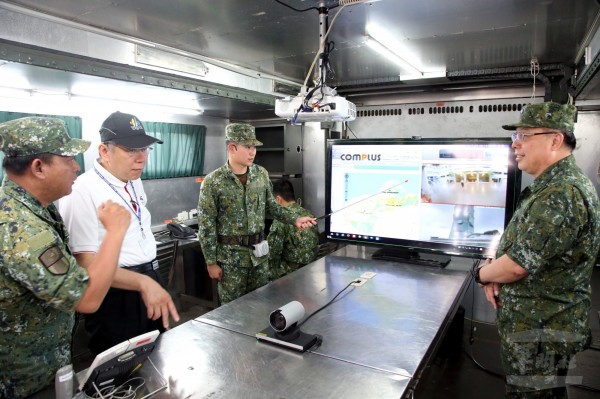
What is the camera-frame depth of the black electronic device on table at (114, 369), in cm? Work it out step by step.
Edge pixels: (155, 330), (92, 398)
Real span across the view ≈ 27.2 cm
Span in the image = √((155 - 92)² + (398 - 330)²) = 93 px
Focal length ≈ 390 px
Depth = focal length · real span / span in the image = 390 · 27.2 / 93 = 114.1 cm
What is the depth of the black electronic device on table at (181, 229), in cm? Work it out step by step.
Edge pixels: (166, 227), (196, 235)
Real span across the view ≈ 28.6 cm
Span in the image = √((196 - 166)² + (235 - 227)²) = 31 px
Depth = focal length · real span / span in the image = 390 · 28.6 / 31 = 359.8 cm
